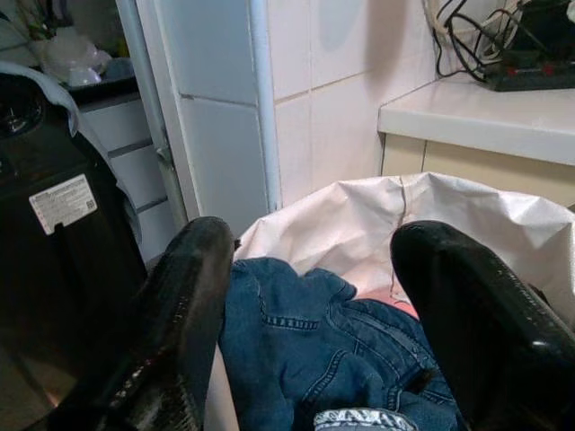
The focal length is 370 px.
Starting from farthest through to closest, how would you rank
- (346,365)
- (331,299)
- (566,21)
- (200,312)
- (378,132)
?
(566,21) → (378,132) → (331,299) → (346,365) → (200,312)

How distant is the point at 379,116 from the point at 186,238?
0.461m

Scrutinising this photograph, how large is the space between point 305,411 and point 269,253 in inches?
5.91

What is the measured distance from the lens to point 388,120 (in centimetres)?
49.4

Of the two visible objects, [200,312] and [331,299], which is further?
[331,299]

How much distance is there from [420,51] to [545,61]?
21.2cm

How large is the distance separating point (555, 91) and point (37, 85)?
26.66 inches

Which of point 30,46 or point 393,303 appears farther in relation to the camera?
point 30,46

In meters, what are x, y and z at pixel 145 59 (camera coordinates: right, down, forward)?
(-0.154, -0.165, 0.402)

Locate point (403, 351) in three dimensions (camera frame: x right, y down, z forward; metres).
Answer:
(0.115, 0.138, 0.350)

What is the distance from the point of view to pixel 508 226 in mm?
367

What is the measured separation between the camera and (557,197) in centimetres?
39.6

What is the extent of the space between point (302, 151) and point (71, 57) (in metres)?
1.007

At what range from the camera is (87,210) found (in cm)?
45.1

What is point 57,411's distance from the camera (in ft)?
0.169

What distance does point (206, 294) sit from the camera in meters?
0.072

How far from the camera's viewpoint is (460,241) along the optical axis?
0.080 metres

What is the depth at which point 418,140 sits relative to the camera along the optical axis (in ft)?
1.628

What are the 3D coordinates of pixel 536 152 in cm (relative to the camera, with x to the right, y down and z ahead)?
(27.1, -6.1, 38.8)

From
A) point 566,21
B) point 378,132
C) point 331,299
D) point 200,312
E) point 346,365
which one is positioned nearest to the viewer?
point 200,312

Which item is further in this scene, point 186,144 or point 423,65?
point 423,65

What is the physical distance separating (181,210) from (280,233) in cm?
18.4

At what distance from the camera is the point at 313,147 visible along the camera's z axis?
15.59 inches
